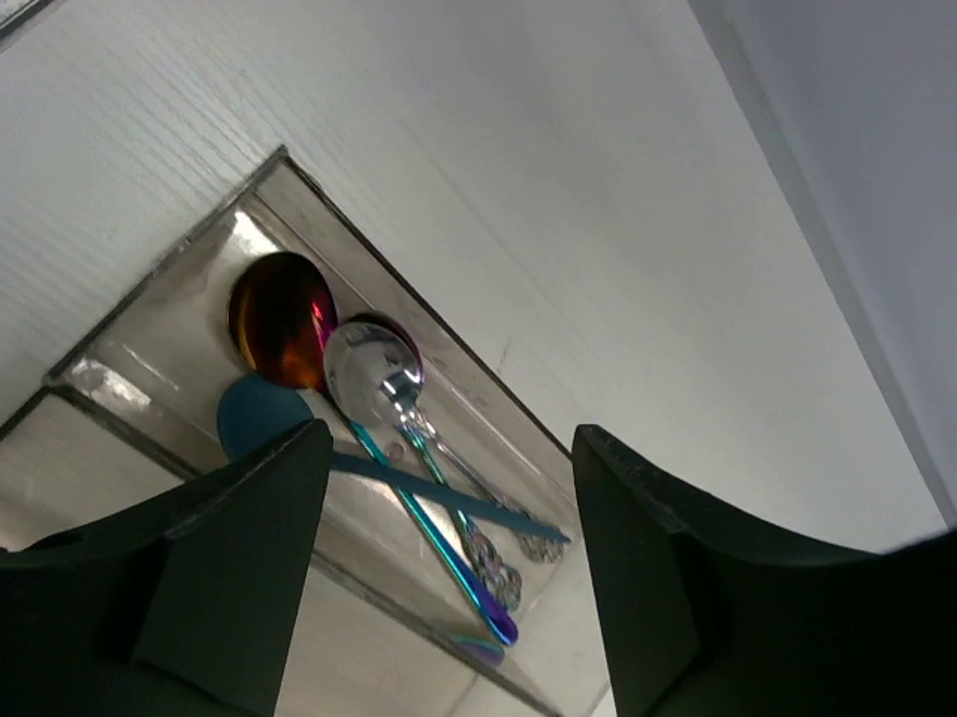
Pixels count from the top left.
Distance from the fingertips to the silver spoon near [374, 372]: 2.5 inches.
